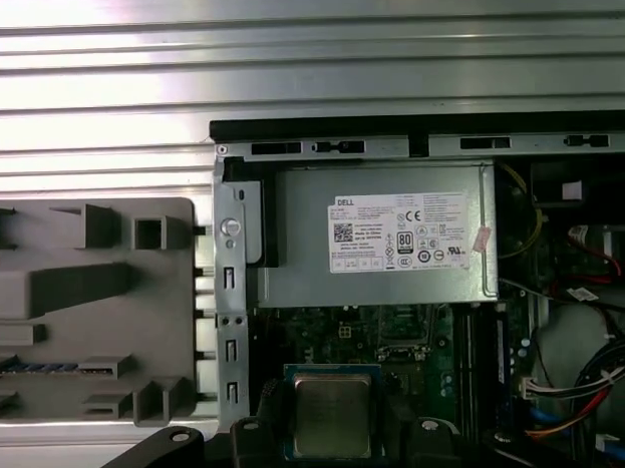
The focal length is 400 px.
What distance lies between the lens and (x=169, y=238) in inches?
13.34

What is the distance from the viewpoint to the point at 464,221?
0.727 feet

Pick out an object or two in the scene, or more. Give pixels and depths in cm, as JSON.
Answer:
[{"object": "cpu", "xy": [332, 414], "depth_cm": 15.0}]

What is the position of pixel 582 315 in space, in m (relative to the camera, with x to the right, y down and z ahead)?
(0.254, 0.077, 0.371)

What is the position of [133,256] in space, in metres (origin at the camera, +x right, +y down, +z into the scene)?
(-0.169, 0.021, 0.373)

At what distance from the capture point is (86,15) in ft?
1.27

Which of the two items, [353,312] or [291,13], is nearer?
[353,312]

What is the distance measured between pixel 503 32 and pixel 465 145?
24.8 centimetres

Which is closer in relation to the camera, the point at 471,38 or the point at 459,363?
the point at 459,363

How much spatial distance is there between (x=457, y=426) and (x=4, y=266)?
450 mm

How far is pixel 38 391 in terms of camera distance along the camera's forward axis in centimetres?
36.7

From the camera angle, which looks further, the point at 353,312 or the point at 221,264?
the point at 353,312

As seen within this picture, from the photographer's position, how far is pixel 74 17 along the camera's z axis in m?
0.39

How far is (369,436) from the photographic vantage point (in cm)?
14.9

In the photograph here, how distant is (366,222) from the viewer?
0.22 m

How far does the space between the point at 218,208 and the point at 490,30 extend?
33.8 cm

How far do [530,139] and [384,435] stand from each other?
0.17m

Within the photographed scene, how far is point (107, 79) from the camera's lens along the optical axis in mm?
385
